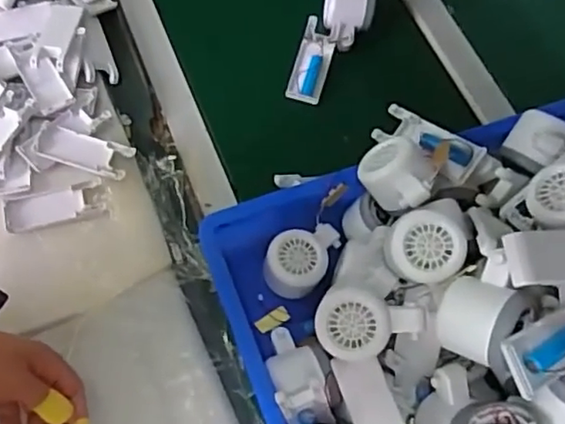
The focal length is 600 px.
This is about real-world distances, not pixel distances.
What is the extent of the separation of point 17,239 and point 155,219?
0.466 ft

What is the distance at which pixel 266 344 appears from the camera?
56.1 cm

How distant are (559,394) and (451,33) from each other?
0.50m

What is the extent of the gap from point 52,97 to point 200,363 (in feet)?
1.08

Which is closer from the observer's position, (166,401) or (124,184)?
(166,401)

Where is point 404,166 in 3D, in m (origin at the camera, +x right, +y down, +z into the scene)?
(0.103, -0.039, 0.528)

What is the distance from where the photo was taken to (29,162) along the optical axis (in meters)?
0.61

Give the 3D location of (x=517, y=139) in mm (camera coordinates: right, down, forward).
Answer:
(220, -68, 591)

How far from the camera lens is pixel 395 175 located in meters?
0.53

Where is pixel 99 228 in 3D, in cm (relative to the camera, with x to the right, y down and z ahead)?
(-18.8, 1.7, 59.7)

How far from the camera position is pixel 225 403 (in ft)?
1.82

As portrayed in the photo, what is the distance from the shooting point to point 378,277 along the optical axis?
1.720 ft

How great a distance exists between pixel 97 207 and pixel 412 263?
0.32 meters

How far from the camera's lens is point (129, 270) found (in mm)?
586

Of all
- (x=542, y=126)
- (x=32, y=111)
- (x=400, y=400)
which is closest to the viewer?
(x=400, y=400)

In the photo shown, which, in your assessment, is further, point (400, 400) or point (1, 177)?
point (1, 177)

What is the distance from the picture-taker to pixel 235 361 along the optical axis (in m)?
0.57

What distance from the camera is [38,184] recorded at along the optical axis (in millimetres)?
608

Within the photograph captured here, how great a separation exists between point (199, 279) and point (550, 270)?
316mm

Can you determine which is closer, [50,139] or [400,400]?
[400,400]

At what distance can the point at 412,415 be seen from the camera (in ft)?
1.67

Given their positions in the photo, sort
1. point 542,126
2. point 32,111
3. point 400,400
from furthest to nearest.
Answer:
point 32,111, point 542,126, point 400,400

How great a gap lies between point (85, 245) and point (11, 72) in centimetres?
22.6
